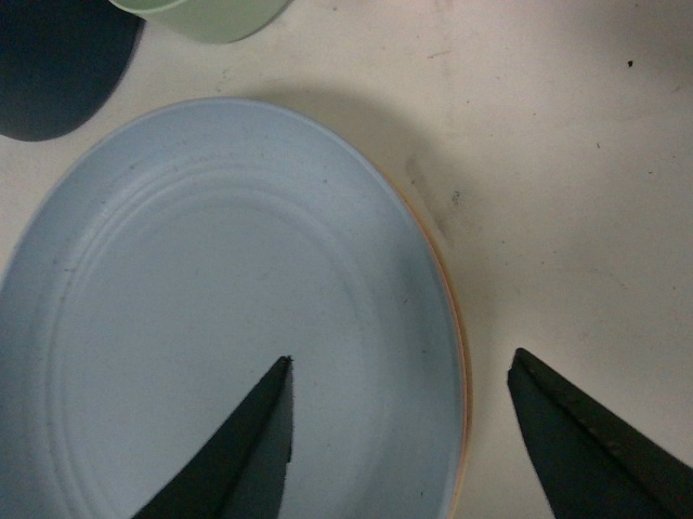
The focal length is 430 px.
The arm's lateral step to align the jaws with the light blue plate @ <222, 238> is 6.8 cm left.
Along the tool axis, the light blue plate @ <222, 238> sits beyond the tool tip by 11.1 cm.
